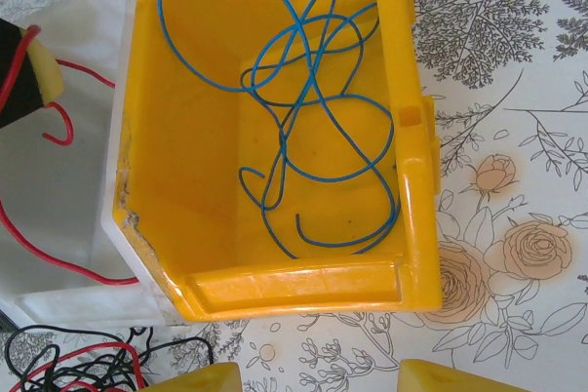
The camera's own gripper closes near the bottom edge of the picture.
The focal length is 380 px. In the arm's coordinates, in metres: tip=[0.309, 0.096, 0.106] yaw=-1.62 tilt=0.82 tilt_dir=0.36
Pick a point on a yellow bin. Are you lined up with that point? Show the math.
Yellow bin: at (185, 214)
Going straight down, the gripper lands at: (396, 363)
Error right in the picture: about -0.083 m
Error up in the picture: about 0.068 m
Picture right, in the arm's axes = (cos(yaw), sin(yaw)) = (cos(-1.62), sin(-1.62)) = (-0.049, -0.999)
Picture up, in the arm's axes = (-sin(yaw), cos(yaw)) = (0.999, -0.049)
Move = error right * picture right + error up * picture up = -0.083 * (-0.049, -0.999) + 0.068 * (0.999, -0.049) = (0.072, 0.080) m
Target = tip + move = (0.309, 0.096) + (0.072, 0.080) = (0.381, 0.176) m
Length of the move = sqrt(0.072^2 + 0.080^2) = 0.108 m
Lined up (within 0.02 m)? 0.108 >= 0.02, so no
